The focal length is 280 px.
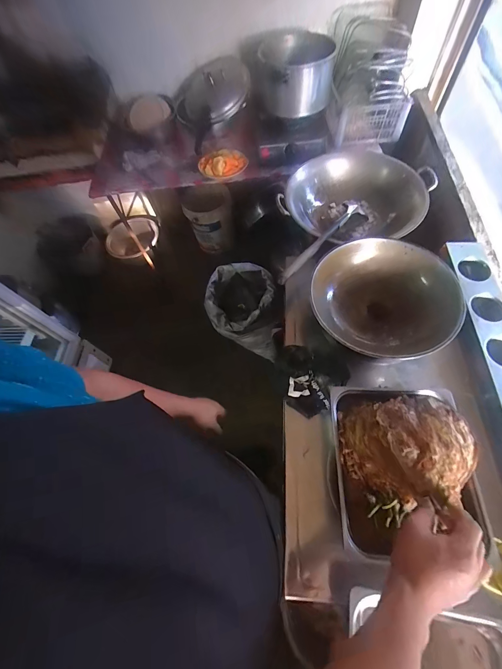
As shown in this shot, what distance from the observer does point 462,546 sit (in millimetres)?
360

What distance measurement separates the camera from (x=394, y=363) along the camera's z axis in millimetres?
719

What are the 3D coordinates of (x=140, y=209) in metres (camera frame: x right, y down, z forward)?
(-0.754, -0.857, 1.906)

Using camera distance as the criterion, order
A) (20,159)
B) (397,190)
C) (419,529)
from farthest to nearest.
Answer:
(20,159) → (397,190) → (419,529)

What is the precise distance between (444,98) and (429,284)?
122.2cm

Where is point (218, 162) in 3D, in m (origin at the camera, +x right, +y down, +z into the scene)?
(-0.140, -0.740, 1.196)

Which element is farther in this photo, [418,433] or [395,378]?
[395,378]

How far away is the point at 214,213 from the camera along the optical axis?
5.518 feet

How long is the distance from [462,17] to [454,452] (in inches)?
64.99

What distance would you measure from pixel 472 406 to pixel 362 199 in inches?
31.14

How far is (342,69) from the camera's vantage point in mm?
1124

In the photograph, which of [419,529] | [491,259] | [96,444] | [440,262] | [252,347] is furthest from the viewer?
[252,347]

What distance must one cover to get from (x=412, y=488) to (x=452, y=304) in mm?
420

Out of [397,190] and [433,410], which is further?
[397,190]

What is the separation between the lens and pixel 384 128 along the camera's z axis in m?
1.173

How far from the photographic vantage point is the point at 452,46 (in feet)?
3.799

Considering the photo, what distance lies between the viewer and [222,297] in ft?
4.853

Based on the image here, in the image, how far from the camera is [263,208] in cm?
163.1

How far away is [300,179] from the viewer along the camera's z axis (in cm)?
105.5

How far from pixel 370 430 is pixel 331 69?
1.309 meters

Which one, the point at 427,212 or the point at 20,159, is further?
the point at 20,159

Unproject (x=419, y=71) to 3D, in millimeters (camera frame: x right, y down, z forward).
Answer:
(730, -1142, 1210)

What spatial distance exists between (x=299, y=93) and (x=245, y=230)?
770 millimetres
